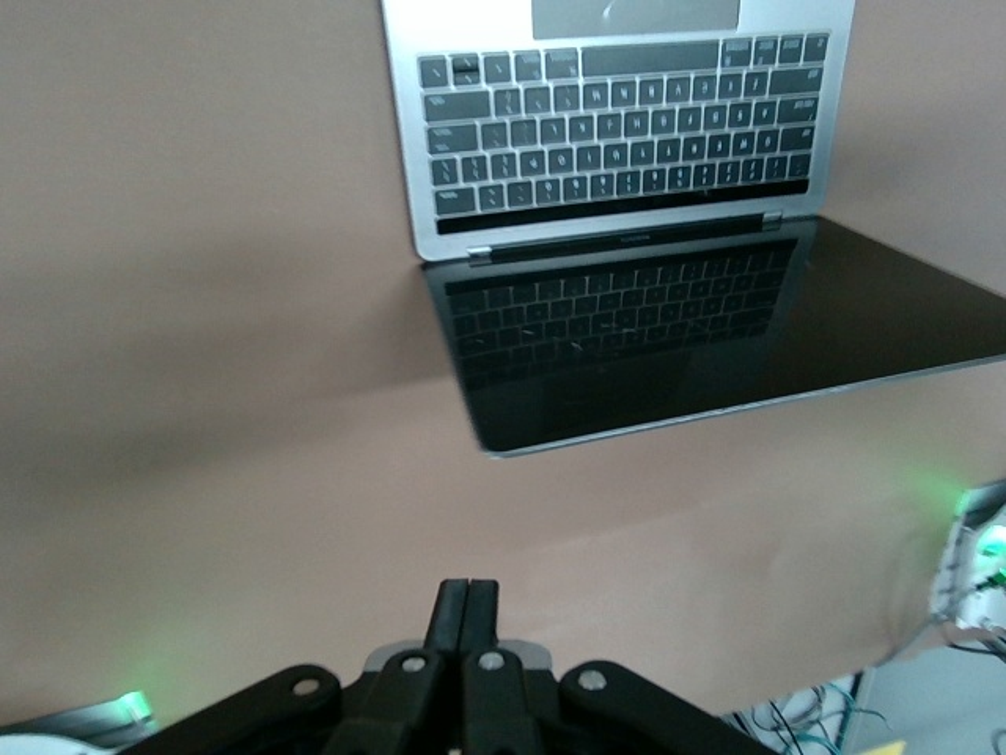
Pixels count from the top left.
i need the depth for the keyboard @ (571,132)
approximately 15.1 inches
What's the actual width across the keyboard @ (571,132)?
approximately 3.9 inches
